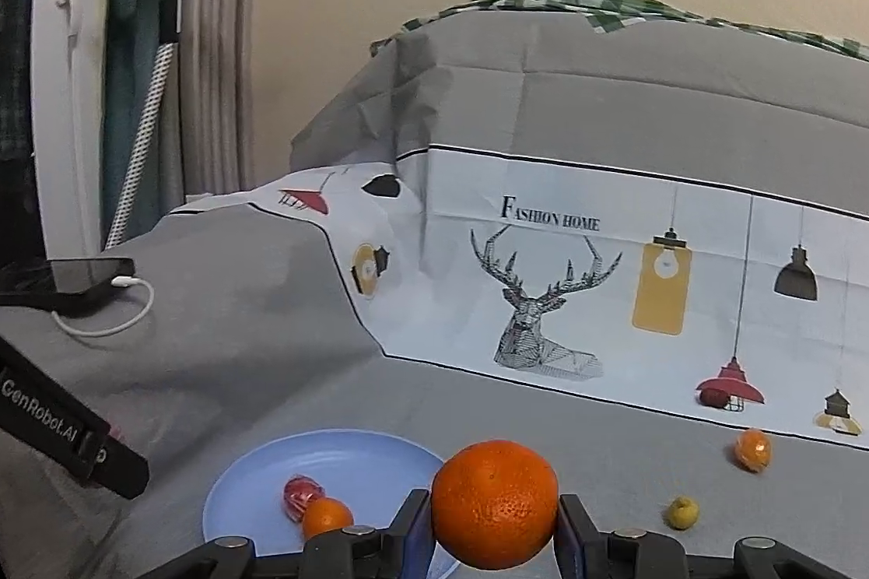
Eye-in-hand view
**To move the small yellow fruit near (680,514) toward the middle of the image, do I slide it right or left? Return JSON.**
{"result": "left"}

**If an ultrasonic sensor beside the lens pinged both, which echo would return last: the orange near (494,493) or the small yellow fruit near (680,514)? Return JSON.**
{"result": "the small yellow fruit"}

**Suppose a sound pulse were emitted from the camera. Which would it hit sooner, the orange near (494,493) or the small yellow fruit near (680,514)? Return JSON.**
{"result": "the orange"}

